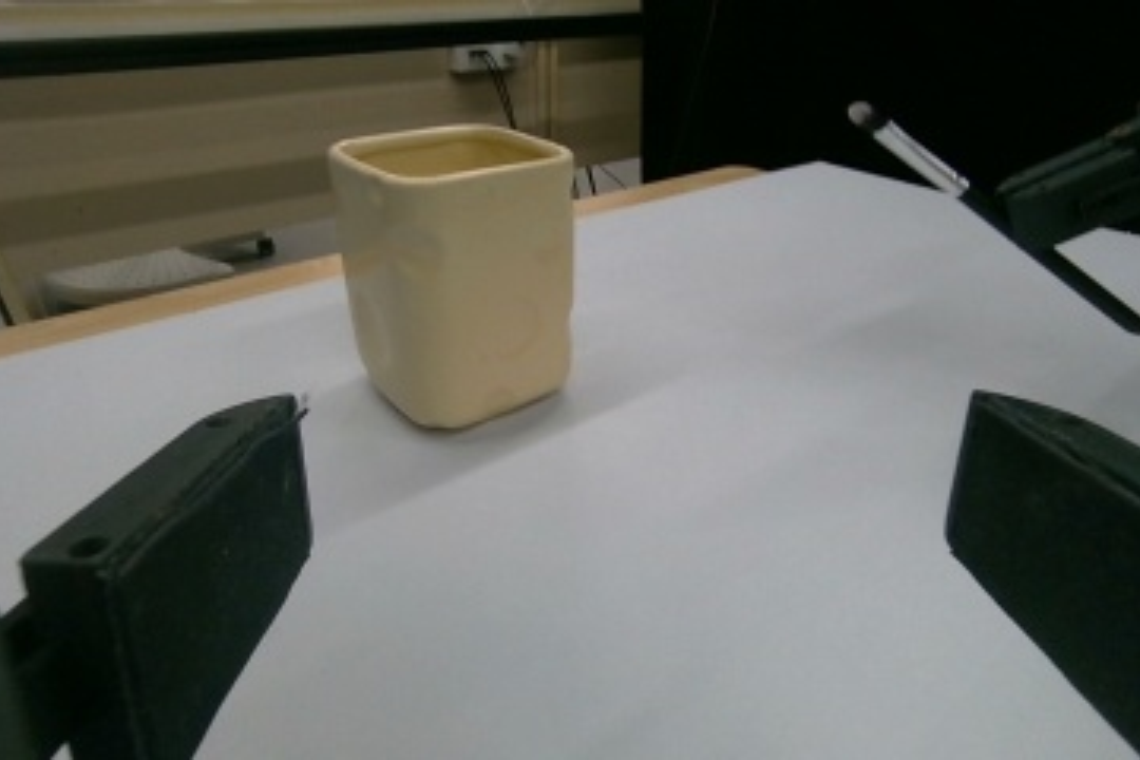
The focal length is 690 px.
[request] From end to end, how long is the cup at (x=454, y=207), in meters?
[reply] 0.136 meters
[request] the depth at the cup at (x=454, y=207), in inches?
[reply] 9.6 inches
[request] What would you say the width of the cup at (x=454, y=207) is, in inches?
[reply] 3.7 inches
